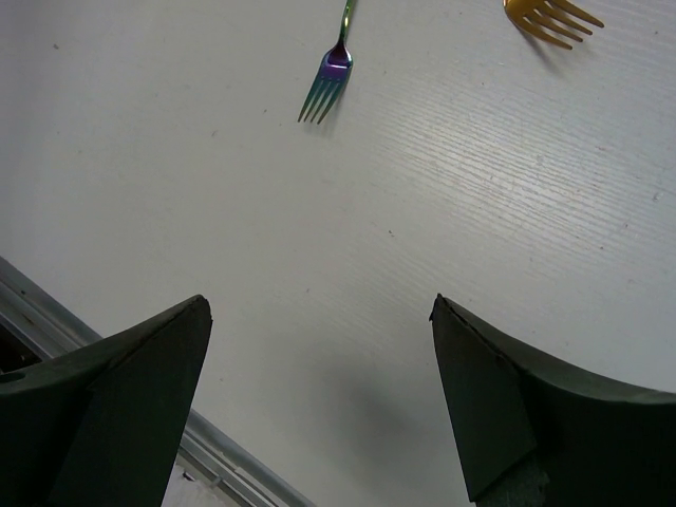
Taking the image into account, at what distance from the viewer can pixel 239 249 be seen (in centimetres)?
31.6

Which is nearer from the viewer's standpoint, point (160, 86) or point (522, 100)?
point (522, 100)

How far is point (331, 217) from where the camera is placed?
0.292 m

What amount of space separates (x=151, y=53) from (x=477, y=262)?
312mm

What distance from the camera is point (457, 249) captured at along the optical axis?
0.866ft

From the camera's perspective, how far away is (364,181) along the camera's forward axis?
0.931 feet

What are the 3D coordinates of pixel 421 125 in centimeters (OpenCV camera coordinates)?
(5.5, -8.8, 27.1)

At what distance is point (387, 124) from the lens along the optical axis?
279mm

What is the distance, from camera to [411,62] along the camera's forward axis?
0.896ft

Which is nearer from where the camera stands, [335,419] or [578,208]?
[578,208]

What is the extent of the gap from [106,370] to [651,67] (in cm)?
29.7

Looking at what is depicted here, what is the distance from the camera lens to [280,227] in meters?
0.305

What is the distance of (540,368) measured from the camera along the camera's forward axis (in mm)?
84

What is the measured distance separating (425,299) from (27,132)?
0.404 meters

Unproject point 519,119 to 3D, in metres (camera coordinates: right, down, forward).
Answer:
(0.111, -0.086, 0.252)

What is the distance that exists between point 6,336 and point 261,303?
11.03 inches

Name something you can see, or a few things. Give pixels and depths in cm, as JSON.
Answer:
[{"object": "green-handled fork", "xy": [325, 89], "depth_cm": 29.1}, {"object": "gold fork", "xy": [549, 16], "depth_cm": 24.5}, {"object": "table rail", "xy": [63, 318], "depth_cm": 38.3}]
